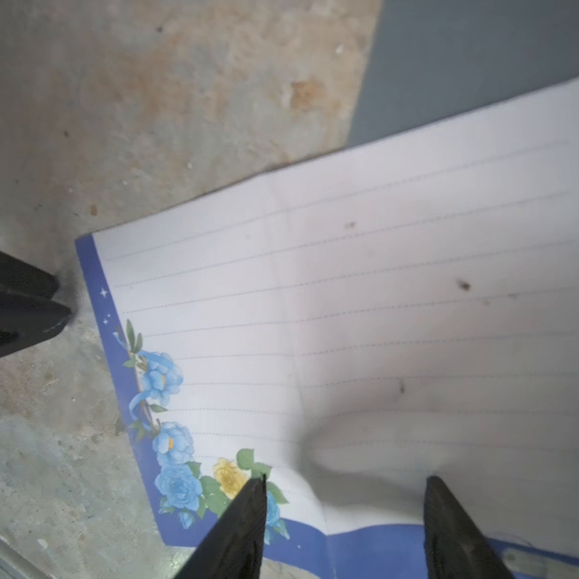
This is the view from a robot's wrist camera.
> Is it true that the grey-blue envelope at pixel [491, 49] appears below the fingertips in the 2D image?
no
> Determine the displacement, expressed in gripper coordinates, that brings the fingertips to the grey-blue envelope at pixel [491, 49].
right 3.3 cm, up 10.2 cm, forward 2.0 cm
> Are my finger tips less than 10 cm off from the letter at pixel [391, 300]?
yes
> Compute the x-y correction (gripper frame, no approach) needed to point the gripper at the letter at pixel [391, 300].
right 1.5 cm, up 5.2 cm
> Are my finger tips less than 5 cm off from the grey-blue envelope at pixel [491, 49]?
no
